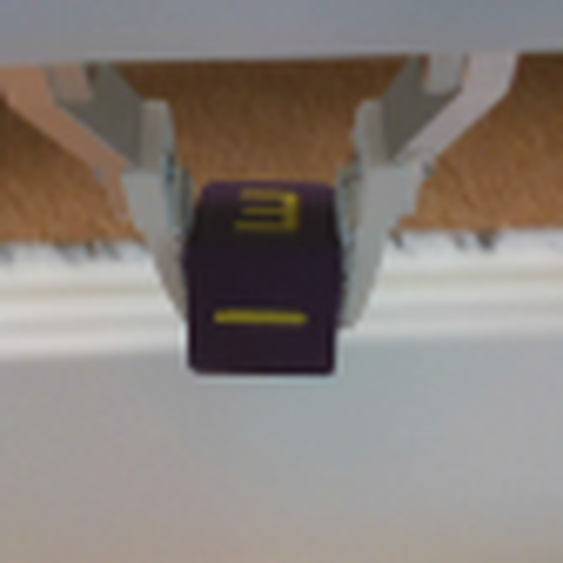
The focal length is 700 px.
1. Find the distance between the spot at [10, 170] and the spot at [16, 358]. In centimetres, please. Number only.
8.9
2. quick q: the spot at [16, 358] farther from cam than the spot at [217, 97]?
no
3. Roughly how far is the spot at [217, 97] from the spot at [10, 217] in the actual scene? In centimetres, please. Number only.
12.5
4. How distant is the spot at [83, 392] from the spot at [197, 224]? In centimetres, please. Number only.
10.2
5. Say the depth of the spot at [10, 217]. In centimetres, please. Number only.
26.4
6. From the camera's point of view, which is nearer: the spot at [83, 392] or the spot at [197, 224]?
spot at [197, 224]
